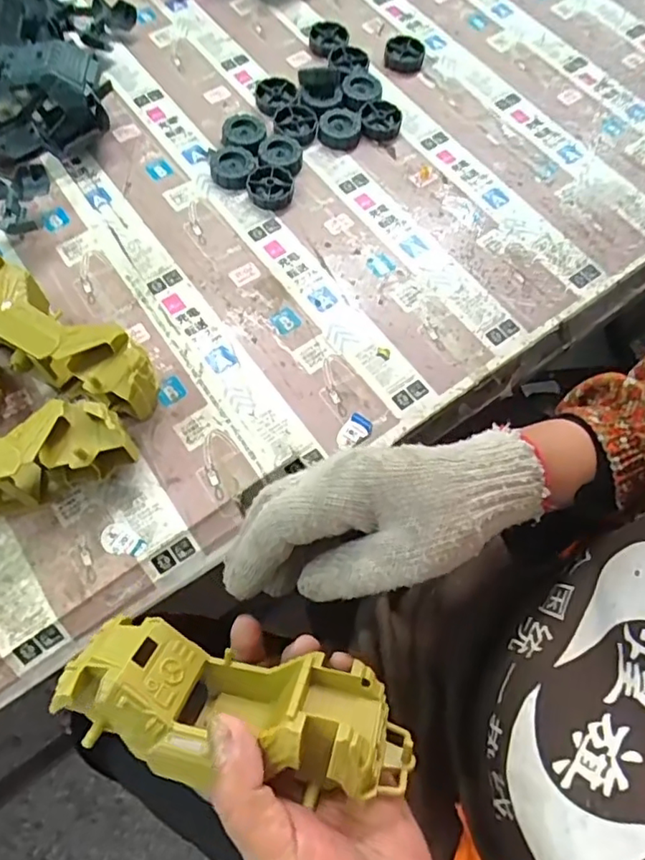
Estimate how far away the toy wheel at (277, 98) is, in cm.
52.8
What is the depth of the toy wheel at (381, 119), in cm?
50.8
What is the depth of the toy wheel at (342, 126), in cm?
51.7
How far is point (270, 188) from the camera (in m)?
0.475
